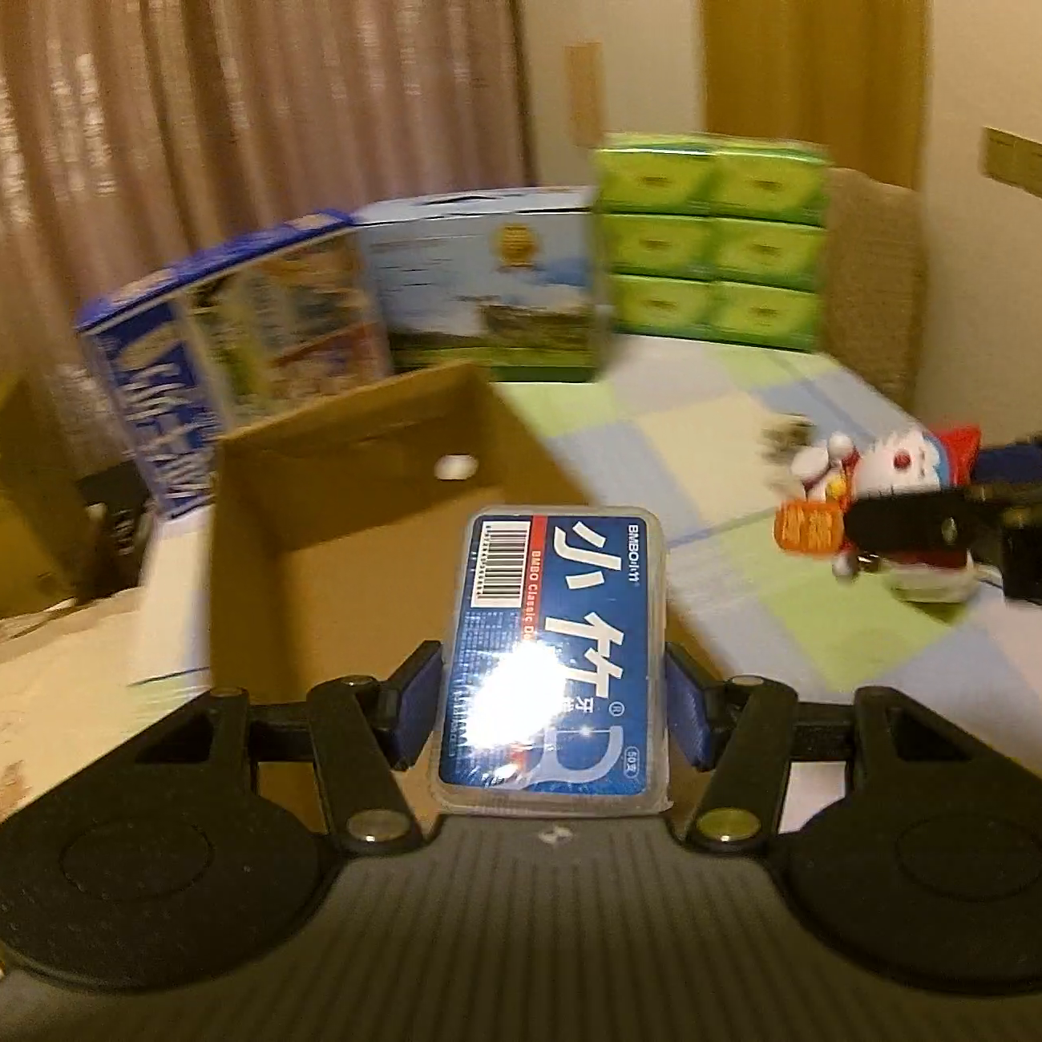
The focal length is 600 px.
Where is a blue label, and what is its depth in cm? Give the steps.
Location: (549, 681)
Opposite edges: (453, 651), (649, 657)
Span in the image = sqrt((649 - 453)^2 + (657 - 651)^2) = 196 px
Physical span: about 4.6 cm
Distance = focal length * physical span / span in the image = 600 * 4.6 / 196 = 14.1 cm
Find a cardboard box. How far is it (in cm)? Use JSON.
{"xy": [339, 530], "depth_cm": 49.0}
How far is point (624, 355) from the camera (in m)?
0.709
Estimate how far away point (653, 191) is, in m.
0.617
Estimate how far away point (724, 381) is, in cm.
65.0
